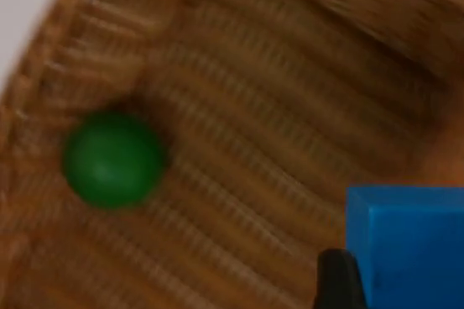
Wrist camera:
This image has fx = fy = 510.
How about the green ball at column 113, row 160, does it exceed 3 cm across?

yep

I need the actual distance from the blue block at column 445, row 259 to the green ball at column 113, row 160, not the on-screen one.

Roughly 15.0 cm.

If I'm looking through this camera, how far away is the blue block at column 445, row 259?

I'd estimate 10.2 cm.

